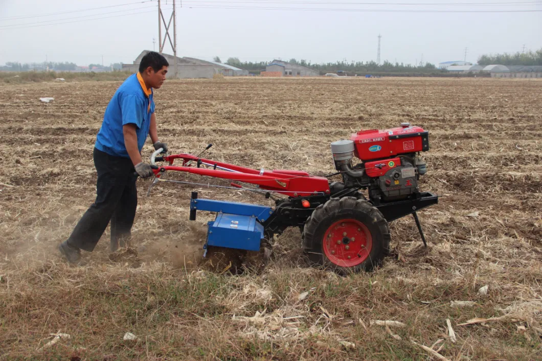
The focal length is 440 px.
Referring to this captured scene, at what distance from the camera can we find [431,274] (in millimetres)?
3752

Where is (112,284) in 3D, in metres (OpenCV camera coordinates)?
(-1.20, 0.78, 3.30)

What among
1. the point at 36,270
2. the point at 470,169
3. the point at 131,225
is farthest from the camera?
the point at 470,169

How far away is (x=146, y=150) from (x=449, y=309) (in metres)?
6.30

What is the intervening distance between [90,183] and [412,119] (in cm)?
879

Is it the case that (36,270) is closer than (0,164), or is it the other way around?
(36,270)

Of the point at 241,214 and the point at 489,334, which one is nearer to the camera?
the point at 489,334

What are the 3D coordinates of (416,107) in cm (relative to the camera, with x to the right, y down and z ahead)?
(486, -244, 1459)

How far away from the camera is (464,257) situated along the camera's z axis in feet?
13.6

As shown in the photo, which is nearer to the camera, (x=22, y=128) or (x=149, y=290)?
(x=149, y=290)

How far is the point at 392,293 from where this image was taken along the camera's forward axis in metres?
3.25

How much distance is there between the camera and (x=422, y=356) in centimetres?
260

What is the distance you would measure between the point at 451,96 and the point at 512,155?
503 inches

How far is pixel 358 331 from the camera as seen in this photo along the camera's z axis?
2799 millimetres

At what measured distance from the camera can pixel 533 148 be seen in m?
8.33

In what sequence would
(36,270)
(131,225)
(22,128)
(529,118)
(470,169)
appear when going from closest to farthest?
1. (36,270)
2. (131,225)
3. (470,169)
4. (22,128)
5. (529,118)

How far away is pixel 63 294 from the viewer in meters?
3.17

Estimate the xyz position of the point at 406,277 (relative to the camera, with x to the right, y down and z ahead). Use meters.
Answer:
(1.14, 0.82, 3.69)

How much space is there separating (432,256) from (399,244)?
36 cm

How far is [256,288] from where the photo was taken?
329cm

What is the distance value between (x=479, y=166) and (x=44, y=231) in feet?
20.7

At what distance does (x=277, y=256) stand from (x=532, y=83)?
134 ft

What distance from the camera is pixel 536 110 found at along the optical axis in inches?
547
